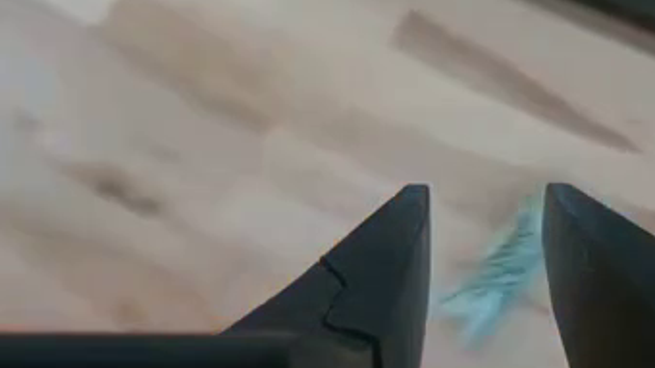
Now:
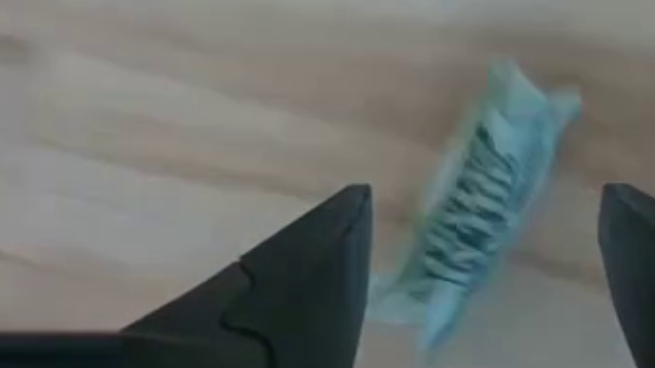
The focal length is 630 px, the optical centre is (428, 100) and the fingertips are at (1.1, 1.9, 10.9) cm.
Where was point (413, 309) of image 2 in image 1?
[471, 304]
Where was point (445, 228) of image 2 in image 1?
[492, 266]
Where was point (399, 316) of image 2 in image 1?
[461, 308]
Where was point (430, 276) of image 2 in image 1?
[485, 287]
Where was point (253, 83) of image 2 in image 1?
[392, 169]
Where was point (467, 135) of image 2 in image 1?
[512, 224]
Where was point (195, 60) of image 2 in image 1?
[361, 149]
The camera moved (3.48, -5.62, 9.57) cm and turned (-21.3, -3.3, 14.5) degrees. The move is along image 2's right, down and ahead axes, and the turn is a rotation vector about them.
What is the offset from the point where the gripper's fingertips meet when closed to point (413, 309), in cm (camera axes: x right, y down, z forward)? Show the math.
Match in image 1: (471, 304)
Lens distortion: small
Without the rotation = (471, 304) rotated by (21.3, 3.3, -14.5) degrees = (524, 45)
Disparity in y = 45 - 309 = -264 px
Pixels from centre = 45 - 100 = -55 px
Depth = (focal length · move down - pixels from centre · move ahead) / disparity = (630 · (-5.62) - (-55) · 9.57) / (-264) = (-3540.6 - (-526.35)) / (-264) = -3014.25 / (-264) = 11.4 cm
Right of the camera = (x - centre x) · depth / focal length = (413 - 428) · 11.4 / 630 = -0.3 cm
Down from the camera = (y - centre y) · depth / focal length = (309 - 100) · 11.4 / 630 = 3.8 cm
From the fingertips = (right, down, depth) - fingertips = (-0.3, 3.8, 11.4) - (1.1, 1.9, 10.9) = (-1.4, 1.9, 0.5) cm
Is that point where the fingertips would close? no
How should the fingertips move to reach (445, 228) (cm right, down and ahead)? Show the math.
Match in image 1: (492, 266)
Lens distortion: small
Without the rotation = (492, 266) rotated by (21.3, 3.3, -14.5) degrees = (537, 5)
Disparity in y = 5 - 228 = -223 px
Pixels from centre = 5 - 100 = -95 px
Depth = (focal length · move down - pixels from centre · move ahead) / disparity = (630 · (-5.62) - (-95) · 9.57) / (-223) = (-3540.6 - (-909.15)) / (-223) = -2631.45 / (-223) = 11.8 cm
Right of the camera = (x - centre x) · depth / focal length = (445 - 428) · 11.8 / 630 = 0.3 cm
Down from the camera = (y - centre y) · depth / focal length = (228 - 100) · 11.8 / 630 = 2.4 cm
From the fingertips = (right, down, depth) - fingertips = (0.3, 2.4, 11.8) - (1.1, 1.9, 10.9) = (-0.8, 0.5, 0.9) cm
Is that point where the fingertips would close? maybe
